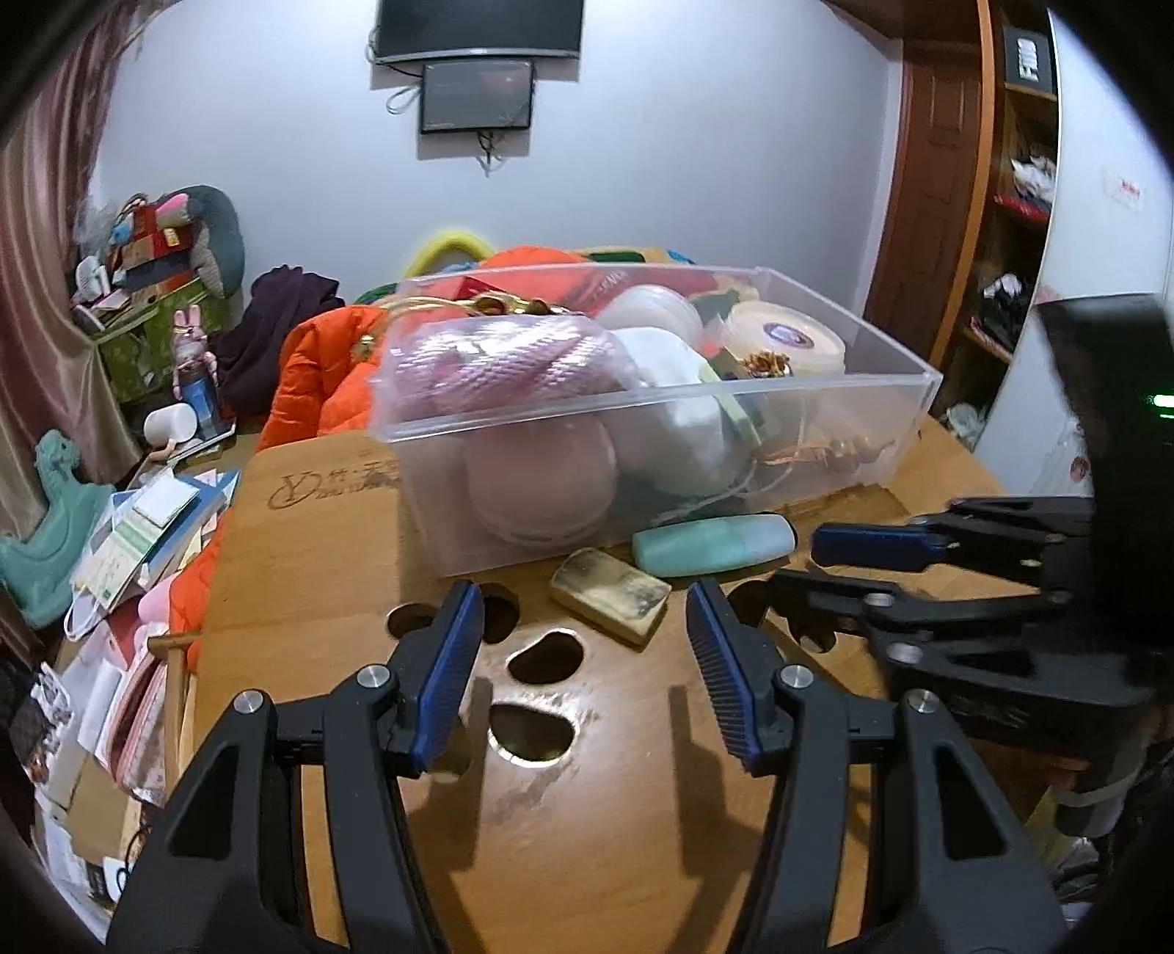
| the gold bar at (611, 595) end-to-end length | 4.0cm |
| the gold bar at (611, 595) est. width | 2.5cm |
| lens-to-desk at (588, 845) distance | 9.2cm |
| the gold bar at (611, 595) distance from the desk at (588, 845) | 8.2cm |
